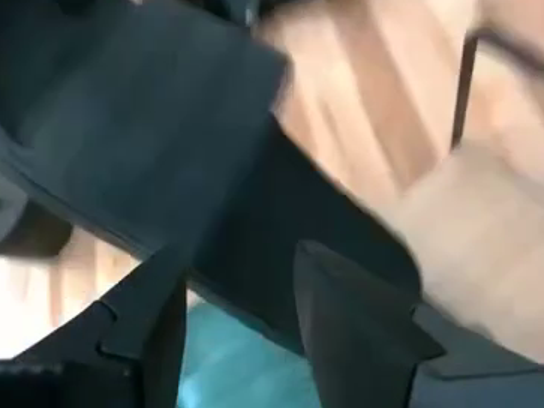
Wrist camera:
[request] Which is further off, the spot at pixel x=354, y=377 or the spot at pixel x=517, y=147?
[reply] I'd go with the spot at pixel x=517, y=147.
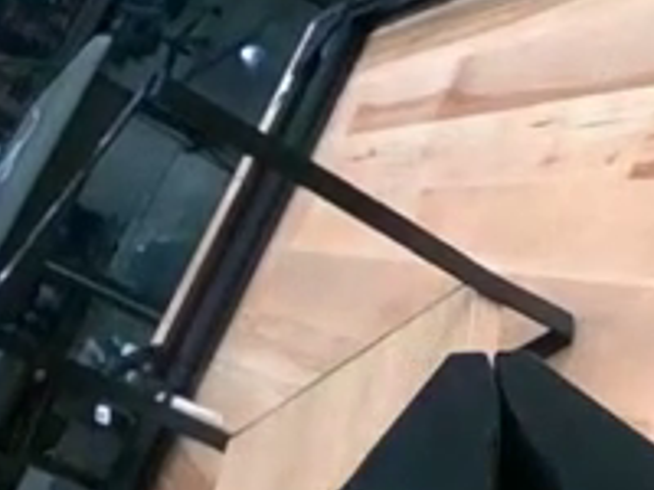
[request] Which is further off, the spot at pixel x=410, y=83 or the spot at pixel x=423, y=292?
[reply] I'd go with the spot at pixel x=410, y=83.
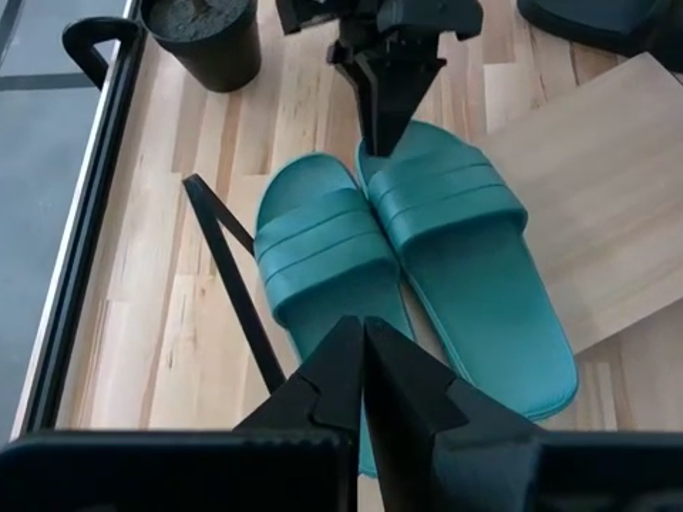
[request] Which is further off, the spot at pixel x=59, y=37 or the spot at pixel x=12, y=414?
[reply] I'd go with the spot at pixel x=59, y=37.
